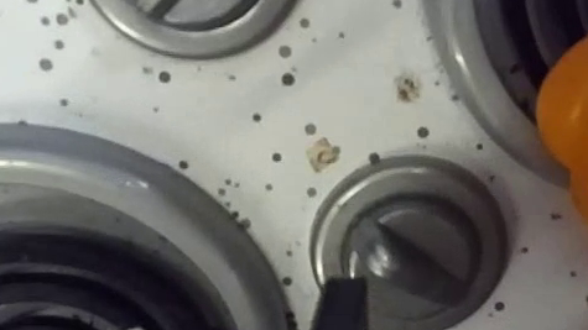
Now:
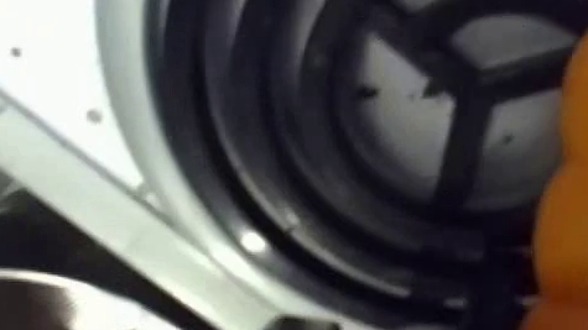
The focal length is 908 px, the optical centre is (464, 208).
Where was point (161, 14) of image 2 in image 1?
out of view
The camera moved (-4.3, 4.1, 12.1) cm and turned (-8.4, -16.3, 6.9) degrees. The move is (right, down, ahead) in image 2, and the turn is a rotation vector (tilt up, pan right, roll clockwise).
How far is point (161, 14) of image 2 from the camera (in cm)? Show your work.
In image 1: out of view, so can't triangulate
Estimated depth ≈ 17.4 cm
